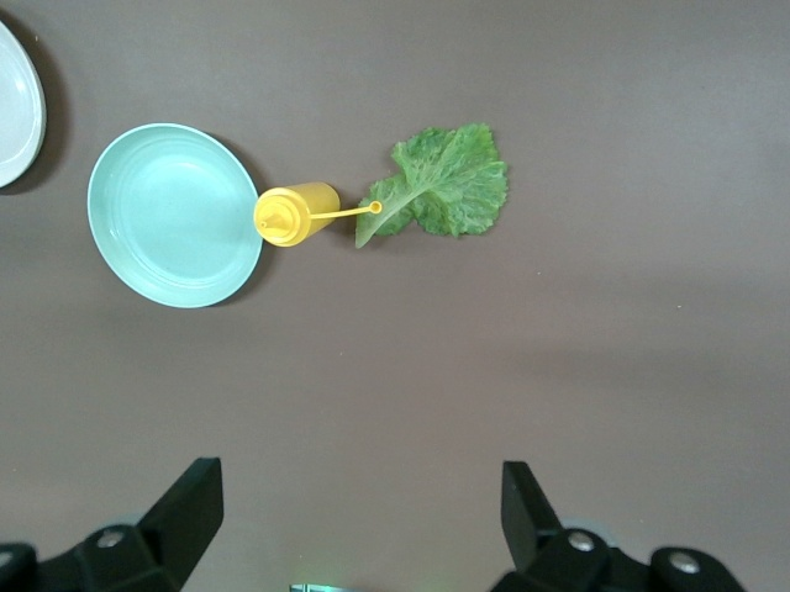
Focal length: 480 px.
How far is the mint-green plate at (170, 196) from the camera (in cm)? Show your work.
Physical span ≈ 19.8 cm
Edges: (166, 124), (181, 306)
Span in the image = √((181 − 166)² + (306 − 124)²) = 183 px
Depth = focal length × physical span ÷ span in the image = 480 × 19.8 ÷ 183 = 51.9 cm
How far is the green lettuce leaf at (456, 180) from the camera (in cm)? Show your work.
Physical span ≈ 13.9 cm
Edges: (369, 190), (506, 175)
Span in the image = √((506 − 369)² + (190 − 175)²) = 138 px
Depth = focal length × physical span ÷ span in the image = 480 × 13.9 ÷ 138 = 48.3 cm
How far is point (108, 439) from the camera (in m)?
0.635
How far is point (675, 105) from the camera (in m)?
0.459
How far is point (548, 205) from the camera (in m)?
0.497
